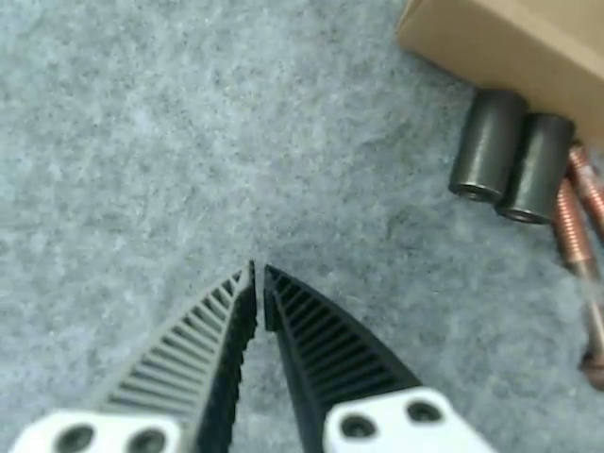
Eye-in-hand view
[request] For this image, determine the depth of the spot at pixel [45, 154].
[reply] Approximately 14.0 centimetres.
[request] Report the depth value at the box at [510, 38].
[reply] Close to 11.7 centimetres.
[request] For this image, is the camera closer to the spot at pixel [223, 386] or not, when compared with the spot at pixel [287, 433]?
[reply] Yes.
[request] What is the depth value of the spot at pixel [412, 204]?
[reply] The depth is 15.0 centimetres.
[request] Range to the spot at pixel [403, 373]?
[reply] I'd estimate 8.8 centimetres.
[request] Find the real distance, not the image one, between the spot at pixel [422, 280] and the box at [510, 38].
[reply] Best guess: 7.9 centimetres.
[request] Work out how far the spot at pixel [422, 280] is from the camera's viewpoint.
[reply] Looks like 14.9 centimetres.
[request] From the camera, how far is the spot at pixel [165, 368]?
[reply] The depth is 9.0 centimetres.
